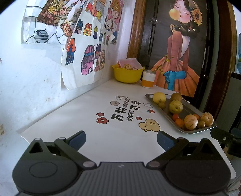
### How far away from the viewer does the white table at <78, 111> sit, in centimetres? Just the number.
28.8

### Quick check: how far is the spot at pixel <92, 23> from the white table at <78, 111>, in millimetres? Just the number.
301

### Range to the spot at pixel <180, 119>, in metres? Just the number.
0.295

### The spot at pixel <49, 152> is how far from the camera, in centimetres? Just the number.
6.2

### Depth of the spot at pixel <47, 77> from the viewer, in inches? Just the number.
8.7

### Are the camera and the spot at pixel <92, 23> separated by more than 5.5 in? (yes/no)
Yes

